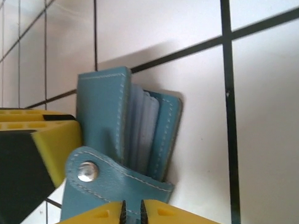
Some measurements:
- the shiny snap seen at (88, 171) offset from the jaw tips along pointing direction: 0.024 m
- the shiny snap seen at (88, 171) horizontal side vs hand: left
